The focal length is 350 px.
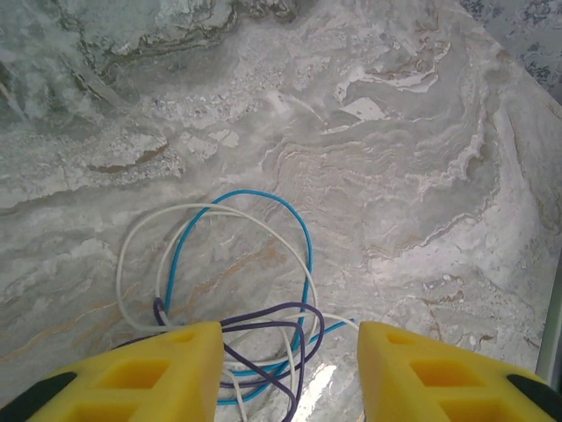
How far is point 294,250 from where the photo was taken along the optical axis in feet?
0.622

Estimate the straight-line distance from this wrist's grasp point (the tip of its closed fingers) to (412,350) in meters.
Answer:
0.033

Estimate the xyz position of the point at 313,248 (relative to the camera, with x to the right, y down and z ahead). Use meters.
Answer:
(0.016, 0.021, 0.195)

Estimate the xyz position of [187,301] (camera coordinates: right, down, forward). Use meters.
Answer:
(-0.045, 0.042, 0.159)

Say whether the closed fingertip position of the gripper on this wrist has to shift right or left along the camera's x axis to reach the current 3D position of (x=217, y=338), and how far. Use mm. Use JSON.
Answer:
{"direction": "left", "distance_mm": 19}

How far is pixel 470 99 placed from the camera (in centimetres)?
30.9

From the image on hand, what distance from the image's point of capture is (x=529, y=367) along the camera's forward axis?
0.227 meters

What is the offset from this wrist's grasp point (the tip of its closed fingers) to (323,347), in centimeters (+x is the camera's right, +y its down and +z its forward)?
(1.8, 3.5, 8.4)

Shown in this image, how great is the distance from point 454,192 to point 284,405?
7.52 inches

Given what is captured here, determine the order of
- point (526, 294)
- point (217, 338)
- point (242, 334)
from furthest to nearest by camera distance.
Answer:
point (526, 294), point (242, 334), point (217, 338)

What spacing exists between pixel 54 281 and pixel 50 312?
0.012 metres

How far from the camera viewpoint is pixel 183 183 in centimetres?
17.8

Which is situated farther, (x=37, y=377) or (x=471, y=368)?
(x=37, y=377)

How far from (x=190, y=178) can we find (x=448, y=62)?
10.60 inches

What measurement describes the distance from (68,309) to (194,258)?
0.055m

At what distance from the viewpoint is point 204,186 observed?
182 millimetres

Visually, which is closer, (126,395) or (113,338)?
(126,395)

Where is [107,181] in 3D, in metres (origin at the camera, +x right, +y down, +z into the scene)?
(-0.085, -0.014, 0.164)

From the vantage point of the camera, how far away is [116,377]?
67 millimetres

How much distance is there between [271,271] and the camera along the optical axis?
0.180 metres

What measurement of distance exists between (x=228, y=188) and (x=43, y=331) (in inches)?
4.05

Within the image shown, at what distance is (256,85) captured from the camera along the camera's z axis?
0.219 m

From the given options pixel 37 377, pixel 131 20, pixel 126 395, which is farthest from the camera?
pixel 131 20

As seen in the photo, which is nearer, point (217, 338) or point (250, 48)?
point (217, 338)

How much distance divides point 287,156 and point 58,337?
0.144m

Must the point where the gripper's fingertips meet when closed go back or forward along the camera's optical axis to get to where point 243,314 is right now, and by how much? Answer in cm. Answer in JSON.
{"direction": "forward", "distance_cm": 7.4}

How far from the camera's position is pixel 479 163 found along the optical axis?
0.921ft
